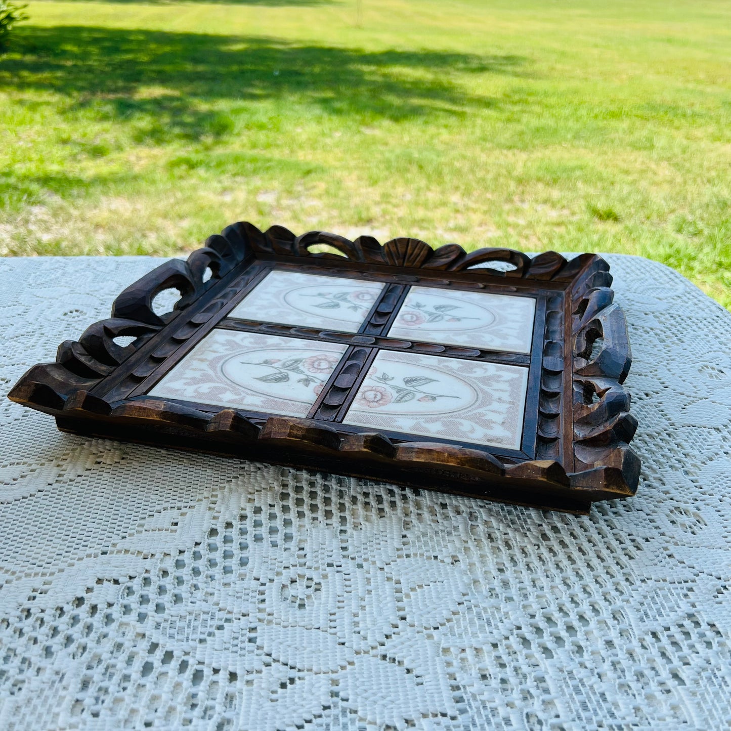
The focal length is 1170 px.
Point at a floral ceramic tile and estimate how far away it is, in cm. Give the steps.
Position in the image: (252, 372)
Edge pixels: (149, 391), (334, 368)
Size in pixels = √((334 - 149)² + (391 - 368)²) = 186 px
True size ≈ 11.5 cm
Depth = focal length · true size / size in pixels = 1170 · 11.5 / 186 = 72.3 cm
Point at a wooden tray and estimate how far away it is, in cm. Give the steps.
Position in the image: (364, 363)
Edge pixels: (31, 368), (628, 394)
Size in pixels = √((628 - 31)² + (394 - 368)²) = 598 px
True size ≈ 36.9 cm
Depth = focal length · true size / size in pixels = 1170 · 36.9 / 598 = 72.2 cm
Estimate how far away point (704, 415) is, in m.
0.75
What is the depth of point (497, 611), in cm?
58.8
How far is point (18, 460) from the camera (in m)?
0.68
